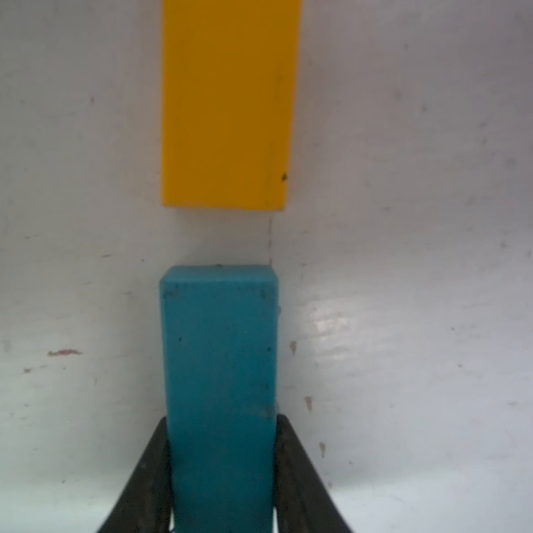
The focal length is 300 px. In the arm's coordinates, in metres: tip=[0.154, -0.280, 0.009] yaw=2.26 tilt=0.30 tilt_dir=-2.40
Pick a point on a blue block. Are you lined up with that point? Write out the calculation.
Blue block: at (221, 359)
Where the gripper would land: (225, 431)
Error right in the image ≈ -0.001 m
Error up in the image ≈ 0.030 m
Image right, in the arm's axes = (cos(yaw), sin(yaw)) = (cos(2.26), sin(2.26)) = (-0.636, 0.772)
Image up, in the arm's axes = (-sin(yaw), cos(yaw)) = (-0.772, -0.636)
Move = error right · image right + error up · image up = -0.001 · (-0.636, 0.772) + 0.030 · (-0.772, -0.636) = (-0.023, -0.020) m
Target = tip + move = (0.154, -0.280) + (-0.023, -0.020) = (0.131, -0.300) m
Distance to move = √((-0.023)² + (-0.020)²) = 0.030 m
Lined up (within 0.02 m)? 0.030 ≥ 0.02, so no
